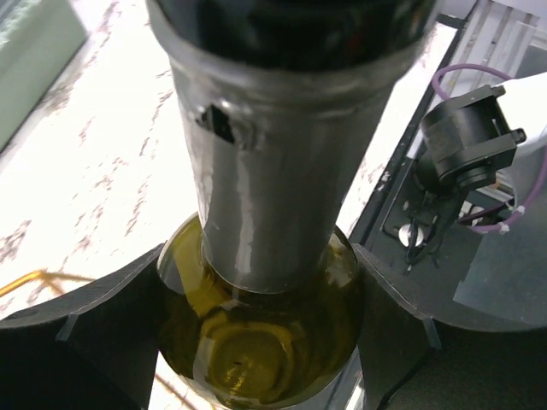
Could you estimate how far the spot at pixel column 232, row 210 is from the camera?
Around 2.7in.
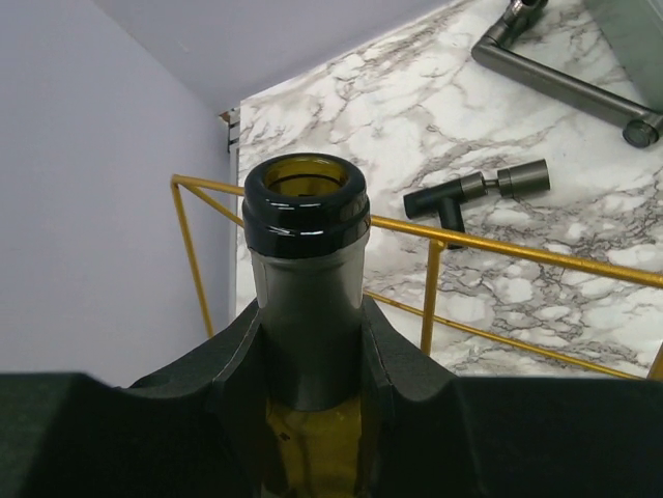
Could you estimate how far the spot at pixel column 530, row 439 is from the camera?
Around 1.2in.
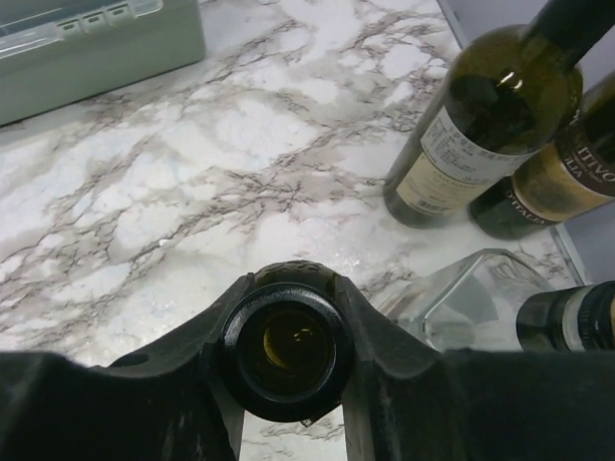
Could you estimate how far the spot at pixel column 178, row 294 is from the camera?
Around 14.6in.
